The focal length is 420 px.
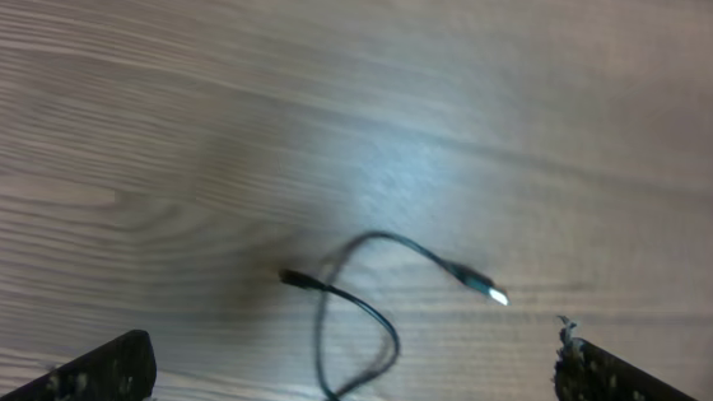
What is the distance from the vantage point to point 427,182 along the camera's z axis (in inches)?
12.49

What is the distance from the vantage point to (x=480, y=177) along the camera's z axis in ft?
1.057

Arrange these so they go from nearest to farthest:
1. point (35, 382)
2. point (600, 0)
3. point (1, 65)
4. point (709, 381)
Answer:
point (35, 382) → point (1, 65) → point (600, 0) → point (709, 381)

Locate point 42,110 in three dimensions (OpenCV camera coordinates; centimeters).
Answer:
(-21.3, -6.1, 28.2)

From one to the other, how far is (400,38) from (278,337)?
242 millimetres

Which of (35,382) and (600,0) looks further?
(600,0)

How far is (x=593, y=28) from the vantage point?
0.327 m

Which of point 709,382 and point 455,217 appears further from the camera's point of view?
point 709,382

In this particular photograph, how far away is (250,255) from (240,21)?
167mm

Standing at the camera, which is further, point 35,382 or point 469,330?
point 469,330

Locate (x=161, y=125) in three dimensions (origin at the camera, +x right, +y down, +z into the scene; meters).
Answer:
(-0.137, -0.053, 0.292)

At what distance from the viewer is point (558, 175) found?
0.330 meters

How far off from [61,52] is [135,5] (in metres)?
0.059

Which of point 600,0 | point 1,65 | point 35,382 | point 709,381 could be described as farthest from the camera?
point 709,381

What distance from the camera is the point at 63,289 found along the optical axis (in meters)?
0.289

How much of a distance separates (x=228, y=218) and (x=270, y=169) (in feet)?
0.152

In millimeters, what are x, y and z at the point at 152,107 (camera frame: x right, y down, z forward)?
(-143, -65, 291)

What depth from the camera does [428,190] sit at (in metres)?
0.318

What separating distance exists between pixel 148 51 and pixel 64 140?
3.31 inches

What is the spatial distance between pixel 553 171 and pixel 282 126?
216mm

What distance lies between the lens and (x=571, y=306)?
1.107ft

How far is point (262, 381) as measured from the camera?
0.310 m

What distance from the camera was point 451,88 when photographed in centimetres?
31.6
